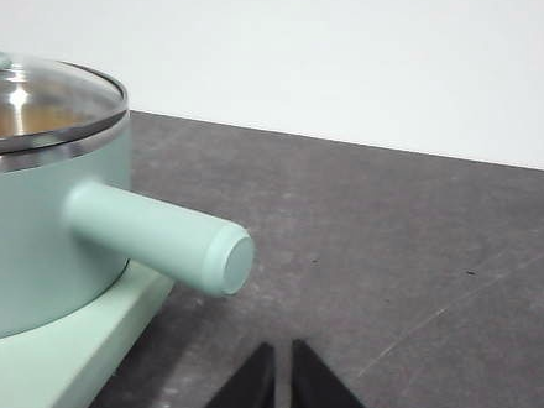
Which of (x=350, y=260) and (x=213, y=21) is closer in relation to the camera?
(x=350, y=260)

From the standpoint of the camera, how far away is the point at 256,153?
0.669 m

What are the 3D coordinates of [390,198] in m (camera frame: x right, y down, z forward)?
(0.123, -0.006, 0.580)

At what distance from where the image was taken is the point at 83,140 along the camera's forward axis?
0.817 ft

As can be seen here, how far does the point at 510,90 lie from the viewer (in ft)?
2.226

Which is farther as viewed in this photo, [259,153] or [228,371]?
[259,153]

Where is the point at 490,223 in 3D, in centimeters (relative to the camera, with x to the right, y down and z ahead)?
(21.4, 1.9, 54.5)

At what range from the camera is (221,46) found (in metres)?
0.731

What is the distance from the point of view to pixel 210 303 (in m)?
0.385

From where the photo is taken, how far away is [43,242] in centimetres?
24.7

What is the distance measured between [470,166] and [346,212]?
0.791 ft

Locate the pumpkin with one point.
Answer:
(12, 118)

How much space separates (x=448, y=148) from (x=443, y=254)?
0.279m

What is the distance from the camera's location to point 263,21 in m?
0.707

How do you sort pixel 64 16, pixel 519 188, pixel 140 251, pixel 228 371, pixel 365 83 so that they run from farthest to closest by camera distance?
pixel 64 16 → pixel 365 83 → pixel 519 188 → pixel 228 371 → pixel 140 251

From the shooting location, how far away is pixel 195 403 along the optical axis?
0.984ft

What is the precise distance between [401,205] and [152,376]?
0.334m
